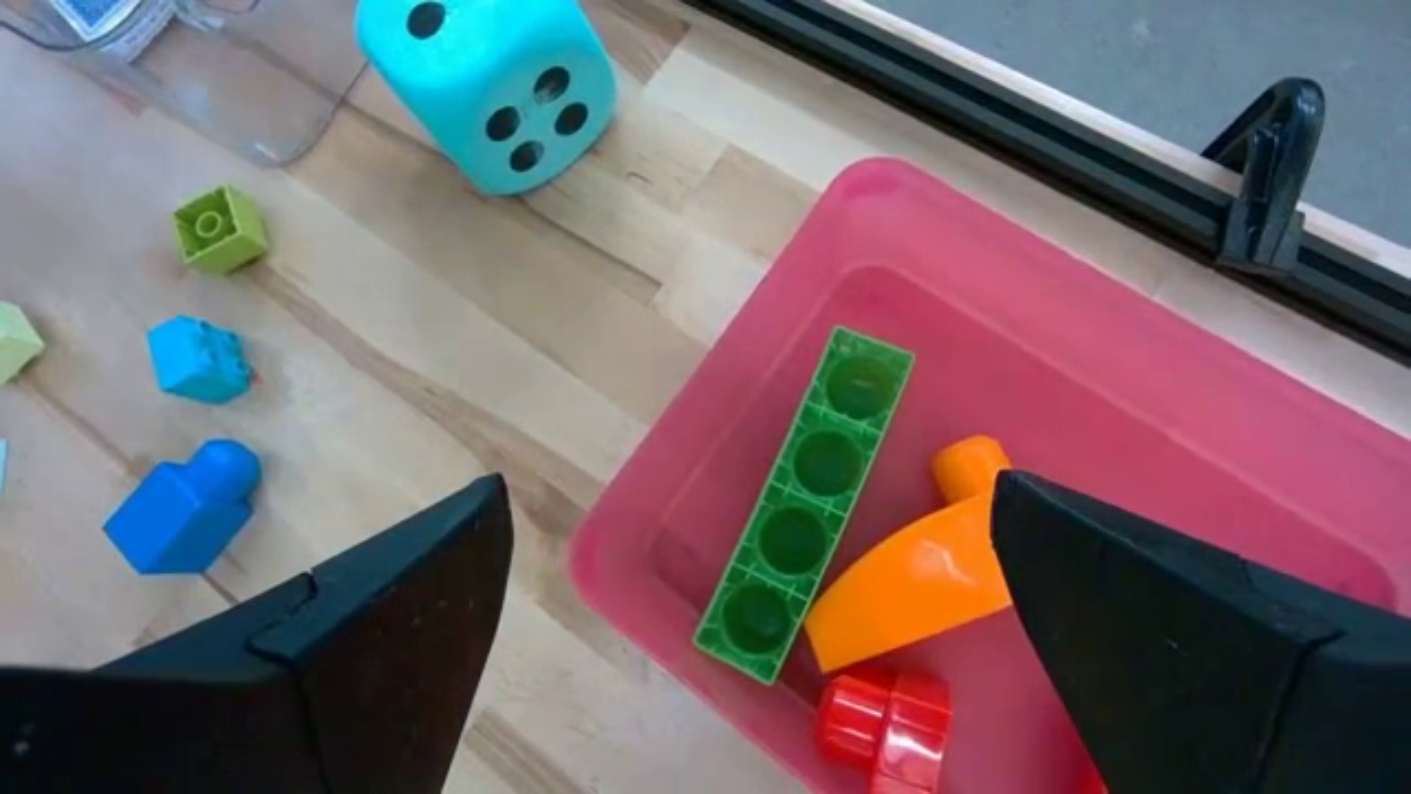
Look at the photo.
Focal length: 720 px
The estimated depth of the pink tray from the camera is twenty-eight centimetres.
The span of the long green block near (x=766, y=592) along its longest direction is thirteen centimetres.
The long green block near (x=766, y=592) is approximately three centimetres in width.
